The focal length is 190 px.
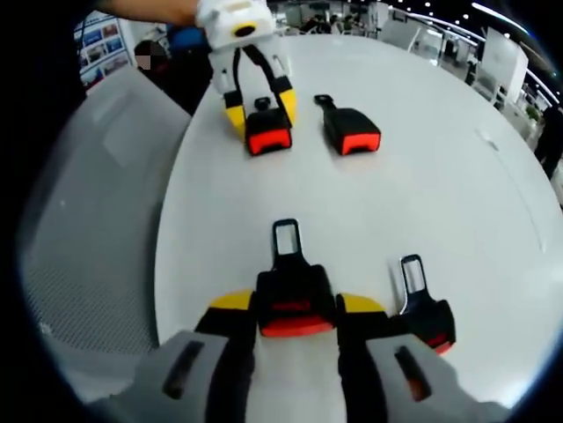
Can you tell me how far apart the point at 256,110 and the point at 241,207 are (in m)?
0.189

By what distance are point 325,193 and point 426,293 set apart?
4.91 inches

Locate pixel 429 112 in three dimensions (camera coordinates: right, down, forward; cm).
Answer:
(28.0, -20.6, 25.2)

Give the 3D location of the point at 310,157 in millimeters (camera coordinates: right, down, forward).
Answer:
(23, -64, 199)

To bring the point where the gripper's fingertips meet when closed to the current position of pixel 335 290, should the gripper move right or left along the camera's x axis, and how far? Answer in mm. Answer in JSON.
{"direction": "right", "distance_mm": 30}

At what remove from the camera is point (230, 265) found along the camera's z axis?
0.148 metres

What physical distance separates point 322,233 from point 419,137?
21.8cm

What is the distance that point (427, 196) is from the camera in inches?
6.32

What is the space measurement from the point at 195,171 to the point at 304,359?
0.232 meters

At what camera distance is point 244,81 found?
366 mm

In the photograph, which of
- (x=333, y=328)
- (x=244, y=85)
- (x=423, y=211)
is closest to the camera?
(x=333, y=328)

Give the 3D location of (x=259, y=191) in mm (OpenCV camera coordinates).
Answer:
(-31, -23, 183)

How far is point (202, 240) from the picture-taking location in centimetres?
16.2

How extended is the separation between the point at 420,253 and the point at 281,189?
0.476 ft

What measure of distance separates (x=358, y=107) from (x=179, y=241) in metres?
0.314

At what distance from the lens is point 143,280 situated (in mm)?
151

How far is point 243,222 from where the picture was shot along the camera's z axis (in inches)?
6.57

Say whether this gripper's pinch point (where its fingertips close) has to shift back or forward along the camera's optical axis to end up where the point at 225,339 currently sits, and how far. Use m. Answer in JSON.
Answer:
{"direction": "back", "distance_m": 0.066}

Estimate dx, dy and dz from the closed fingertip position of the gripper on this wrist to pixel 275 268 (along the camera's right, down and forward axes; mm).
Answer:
(-14, -24, 2)

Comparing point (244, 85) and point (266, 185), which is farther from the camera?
point (244, 85)

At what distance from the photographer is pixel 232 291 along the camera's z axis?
5.37 inches

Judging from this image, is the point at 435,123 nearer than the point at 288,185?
No

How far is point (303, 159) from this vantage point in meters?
0.198

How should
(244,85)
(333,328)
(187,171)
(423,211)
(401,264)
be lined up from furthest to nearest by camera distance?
(244,85)
(187,171)
(423,211)
(401,264)
(333,328)

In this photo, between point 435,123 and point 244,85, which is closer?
point 435,123

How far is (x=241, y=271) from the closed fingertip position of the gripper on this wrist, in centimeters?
5.0

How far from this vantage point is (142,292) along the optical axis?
14.4cm
